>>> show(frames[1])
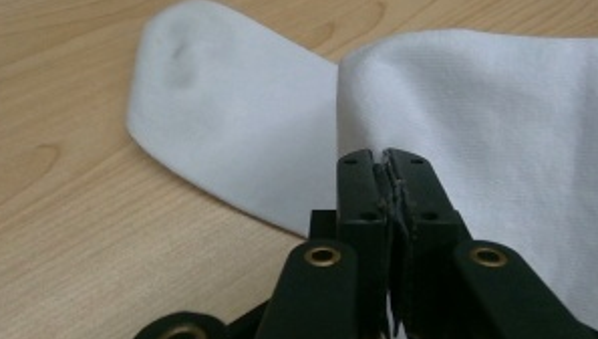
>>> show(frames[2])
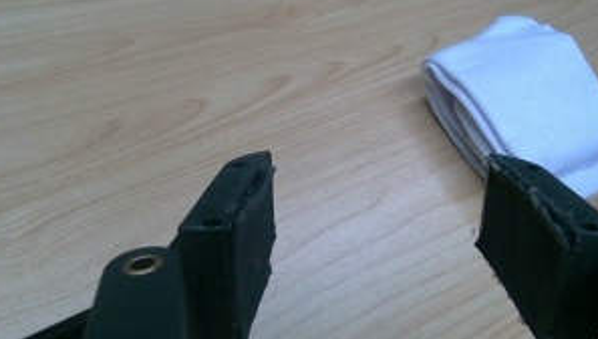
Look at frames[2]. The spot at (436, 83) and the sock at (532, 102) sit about 1.9in from each other.
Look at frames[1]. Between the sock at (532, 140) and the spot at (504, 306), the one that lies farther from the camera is the sock at (532, 140).
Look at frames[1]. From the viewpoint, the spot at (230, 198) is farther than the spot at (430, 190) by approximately 3.5in.
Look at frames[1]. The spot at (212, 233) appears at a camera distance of 6.4in.
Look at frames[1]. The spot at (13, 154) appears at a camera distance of 6.9in.
